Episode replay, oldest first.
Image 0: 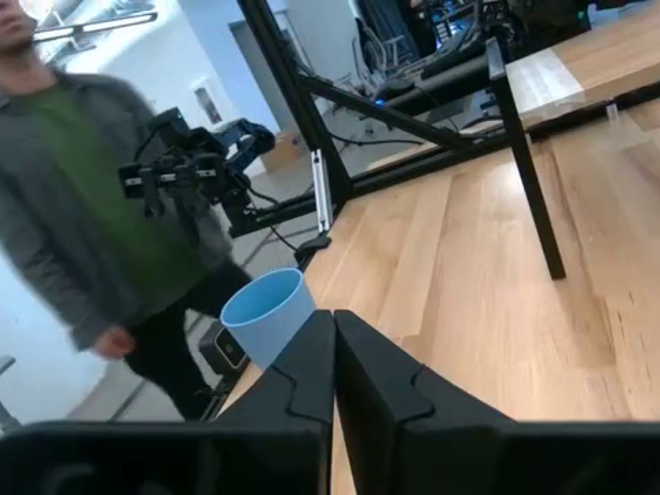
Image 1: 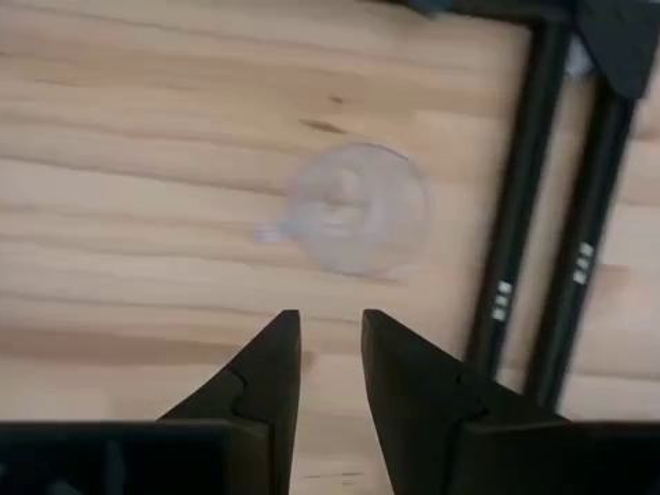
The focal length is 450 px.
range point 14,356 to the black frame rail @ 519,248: 38 cm
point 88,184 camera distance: 30 cm
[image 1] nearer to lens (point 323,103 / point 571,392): point 323,103
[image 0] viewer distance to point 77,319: 73 cm
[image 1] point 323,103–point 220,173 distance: 9 cm
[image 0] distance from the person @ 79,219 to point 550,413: 72 cm
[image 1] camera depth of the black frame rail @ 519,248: 33 cm
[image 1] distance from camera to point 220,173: 31 cm
